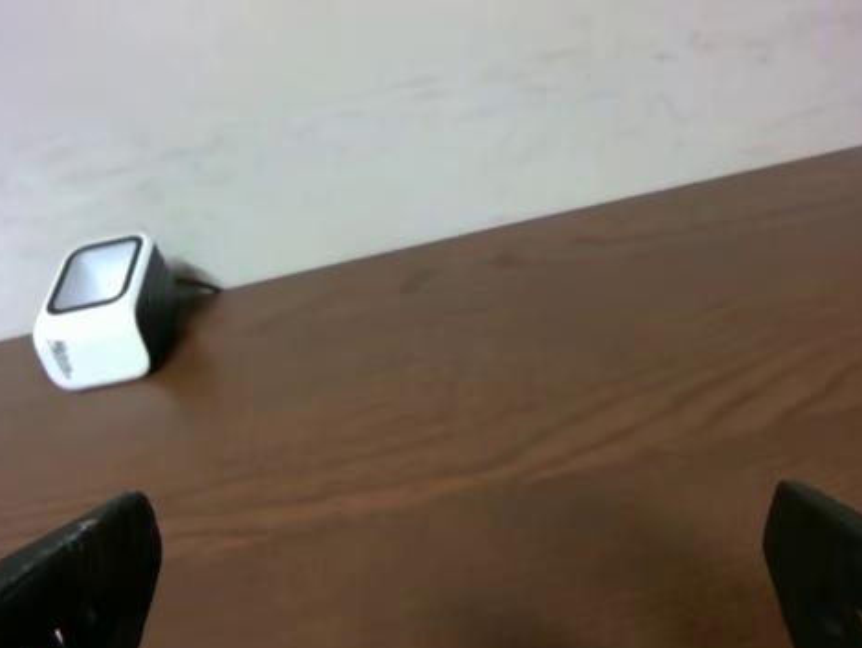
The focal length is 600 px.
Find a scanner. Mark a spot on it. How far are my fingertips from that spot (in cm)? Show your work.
Where the fingertips would meet: at (451, 546), depth ~ 9.5 cm
Scanner: at (105, 307), depth ~ 45.8 cm
Ahead = object depth - fingertip depth = 45.8 - 9.5 = 36.3 cm
Right of the fingertips ~ -26.9 cm
Down from the fingertips ~ -5.1 cm
Total distance = sqrt(ahead**2 + right**2 + down**2) = sqrt(36.3**2 + (-26.9)**2 + (-5.1)**2) = 45.5 cm
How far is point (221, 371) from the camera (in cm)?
46.8
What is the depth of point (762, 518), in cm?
26.3
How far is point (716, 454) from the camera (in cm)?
29.9
